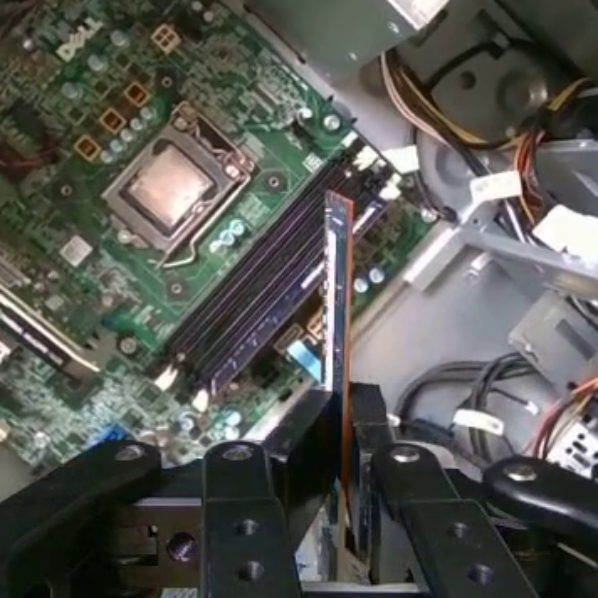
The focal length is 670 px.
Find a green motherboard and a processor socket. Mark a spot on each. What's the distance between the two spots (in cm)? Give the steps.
Green motherboard: pixel (131, 143), depth ≈ 34.0 cm
Processor socket: pixel (190, 168), depth ≈ 34.0 cm
Offset in the image plane ≈ 3.3 cm
Depth offset = 34.0 − 34.0 = 0.0 cm
Total distance = √(offset in the image plane² + depth offset²) = √(3.3² + 0.0²) = 3.3 cm
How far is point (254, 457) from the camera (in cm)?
11.3
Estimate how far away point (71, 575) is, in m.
0.094
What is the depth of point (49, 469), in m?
0.345
